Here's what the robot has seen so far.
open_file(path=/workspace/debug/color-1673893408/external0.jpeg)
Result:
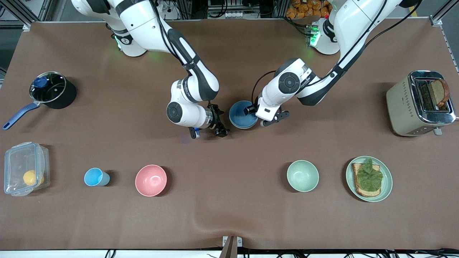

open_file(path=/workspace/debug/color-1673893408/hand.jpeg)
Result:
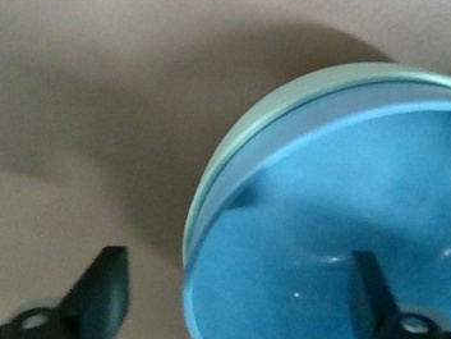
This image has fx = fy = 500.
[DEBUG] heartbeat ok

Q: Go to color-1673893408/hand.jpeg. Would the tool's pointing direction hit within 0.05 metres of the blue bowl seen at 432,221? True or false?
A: False.
